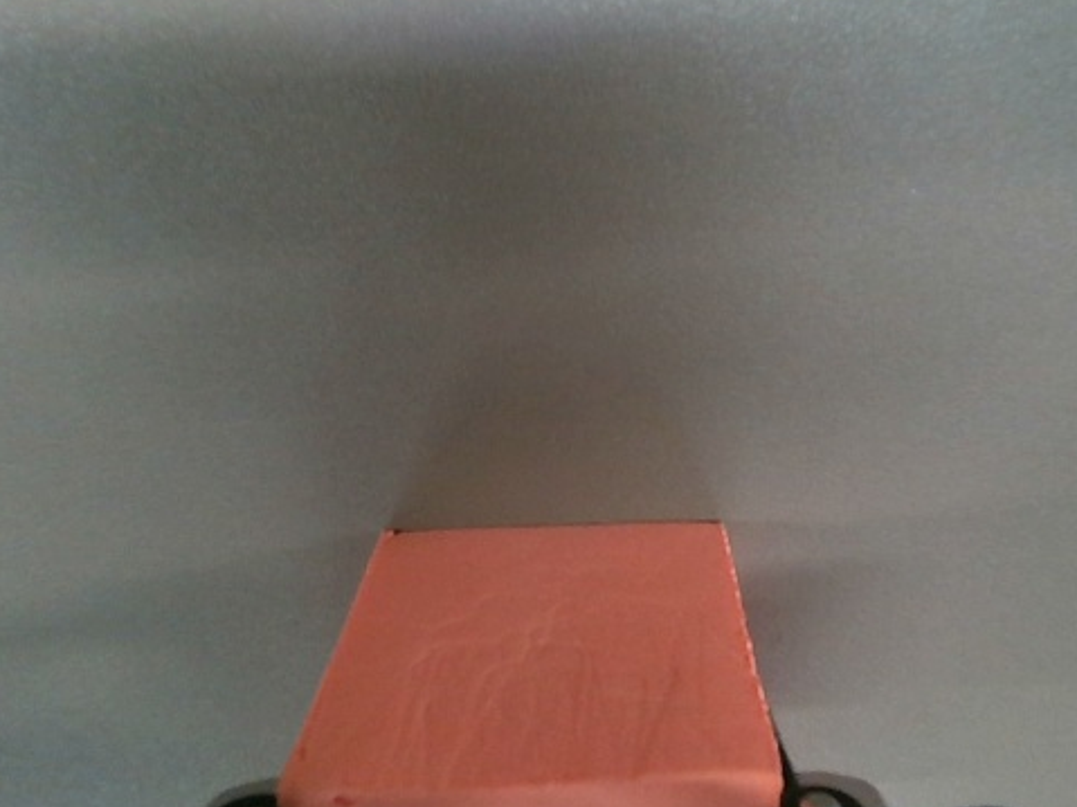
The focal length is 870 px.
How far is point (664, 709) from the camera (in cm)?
11.7
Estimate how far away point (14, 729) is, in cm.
17.5
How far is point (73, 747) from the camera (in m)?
0.177
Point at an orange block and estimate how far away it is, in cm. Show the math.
Position in the image: (536, 756)
Opposite edges: (302, 732), (772, 732)
Size in pixels = 772 - 302 = 470 px
Real size ≈ 6.2 cm
Depth = focal length × real size / size in pixels = 870 × 6.2 / 470 = 11.5 cm
